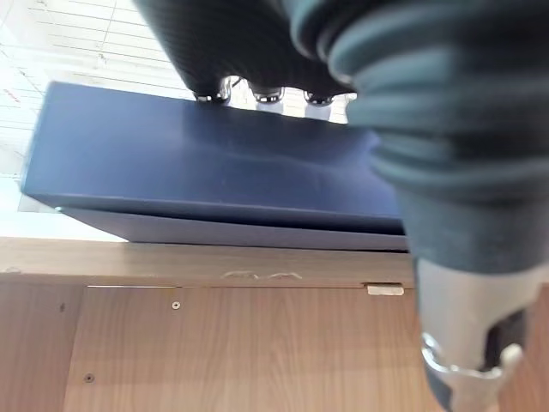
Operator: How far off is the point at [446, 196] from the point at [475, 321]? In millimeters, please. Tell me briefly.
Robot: Roughly 31 millimeters in a straight line.
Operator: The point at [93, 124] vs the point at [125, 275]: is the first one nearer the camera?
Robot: Yes
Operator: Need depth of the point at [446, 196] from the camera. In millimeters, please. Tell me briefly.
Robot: Roughly 54 millimeters.
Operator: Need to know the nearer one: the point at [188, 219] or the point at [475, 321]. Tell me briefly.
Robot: Closer: the point at [475, 321]
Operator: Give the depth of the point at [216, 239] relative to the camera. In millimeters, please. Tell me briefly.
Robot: About 142 millimeters from the camera.
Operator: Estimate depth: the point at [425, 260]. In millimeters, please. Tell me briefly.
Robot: Around 65 millimeters.
